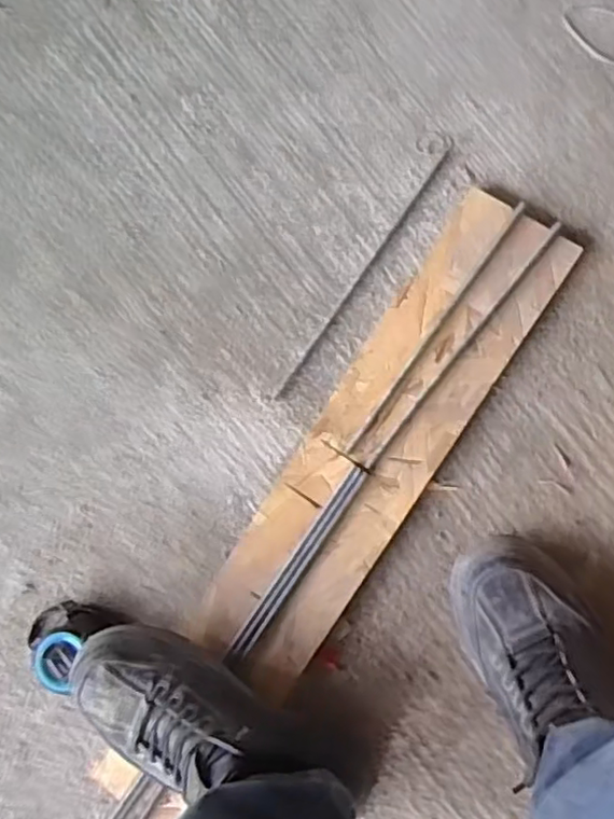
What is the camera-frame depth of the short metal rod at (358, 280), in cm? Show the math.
Opposite edges: (453, 146), (274, 401)
Actual span across the line of sight: about 27.6 cm
Span in the image = sqrt((453 - 274)^2 + (401 - 146)^2) = 312 px
Focal length: about 670 px
Depth = focal length * actual span / span in the image = 670 * 27.6 / 312 = 59.3 cm
